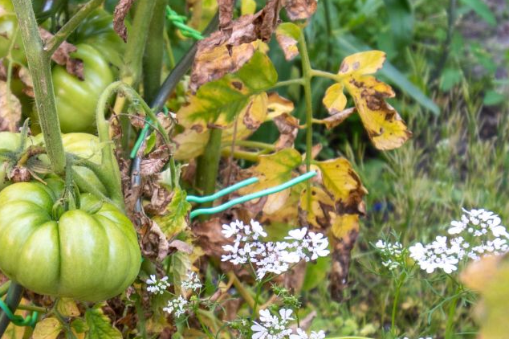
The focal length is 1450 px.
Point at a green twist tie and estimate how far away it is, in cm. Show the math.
Pixel: (242, 198)
Opposite edges: (190, 211), (315, 174)
Span in the image = √((315 − 190)² + (211 − 174)²) = 130 px
Physical span ≈ 8.2 cm
Depth = focal length × physical span / span in the image = 1450 × 8.2 / 130 = 91.5 cm
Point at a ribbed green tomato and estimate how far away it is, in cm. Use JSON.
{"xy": [63, 243], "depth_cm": 75.6}
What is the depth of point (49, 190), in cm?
78.6
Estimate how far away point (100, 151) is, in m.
0.812
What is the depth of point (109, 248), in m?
0.759
